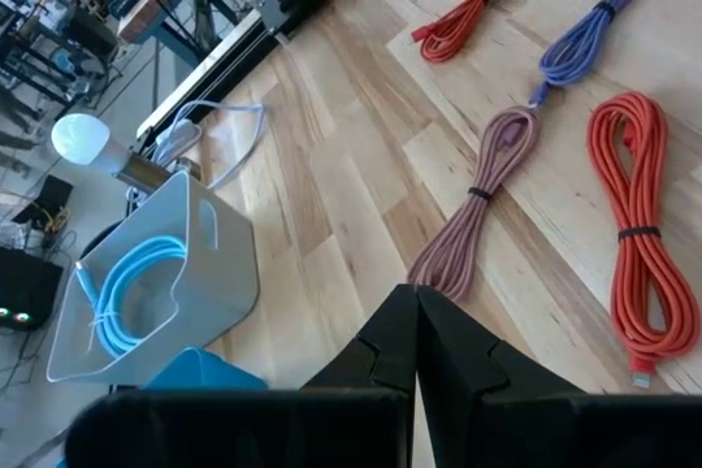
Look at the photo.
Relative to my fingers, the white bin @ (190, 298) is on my left.
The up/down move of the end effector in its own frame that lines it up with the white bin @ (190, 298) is 10.5 cm down.
